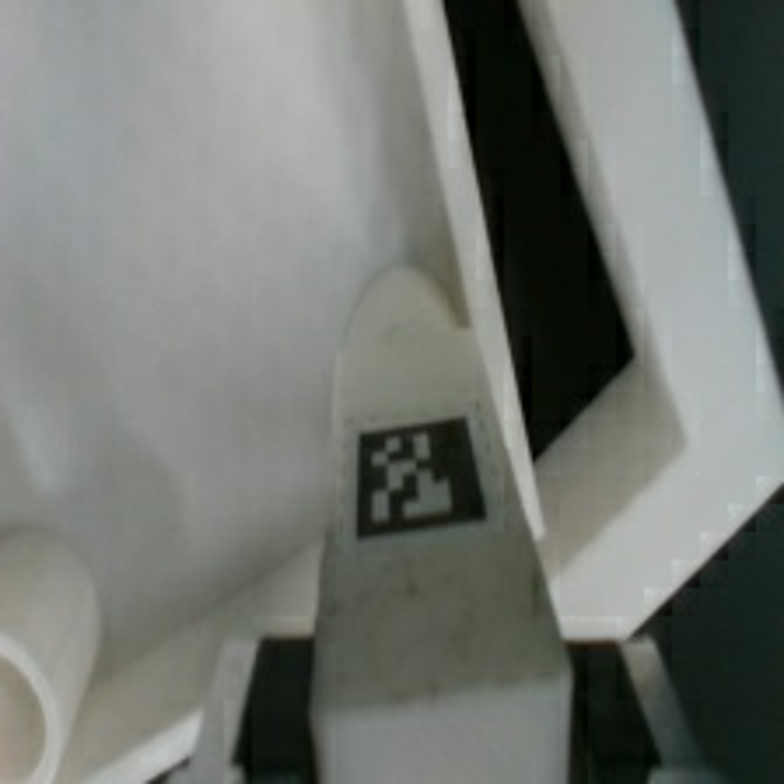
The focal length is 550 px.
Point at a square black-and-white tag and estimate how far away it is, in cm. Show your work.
Position in the image: (411, 477)
Opposite edges: (358, 485), (473, 469)
Size in the image = sqrt((473 - 358)^2 + (485 - 469)^2) = 116 px
Actual size ≈ 1.8 cm
Distance from the camera = focal length * actual size / size in the image = 550 * 1.8 / 116 = 8.5 cm
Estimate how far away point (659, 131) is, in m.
0.111
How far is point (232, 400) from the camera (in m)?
0.151
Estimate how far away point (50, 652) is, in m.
0.142
